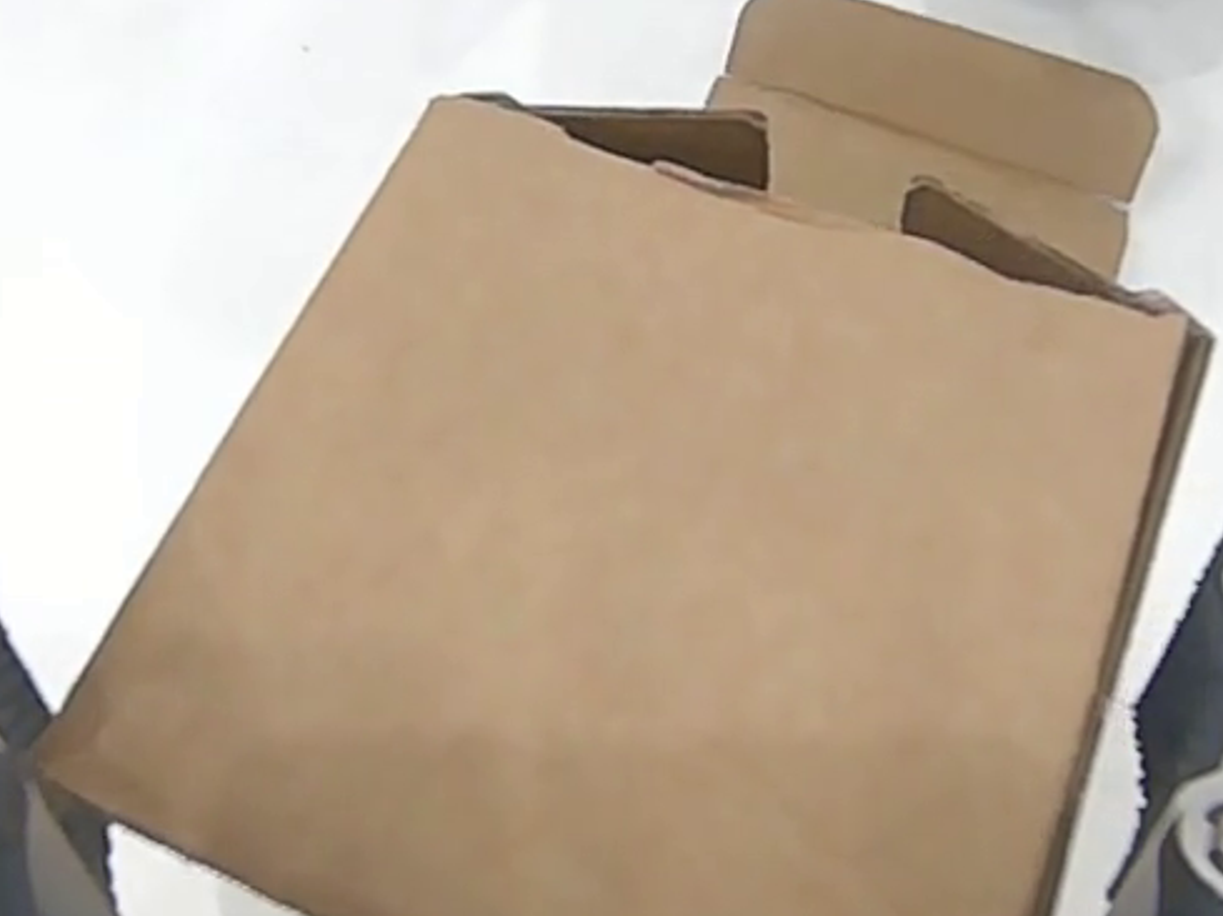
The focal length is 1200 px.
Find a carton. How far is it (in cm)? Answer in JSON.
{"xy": [636, 616], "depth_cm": 9.8}
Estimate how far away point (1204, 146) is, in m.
0.219
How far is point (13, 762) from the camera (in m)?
0.085
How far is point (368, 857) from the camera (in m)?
0.092
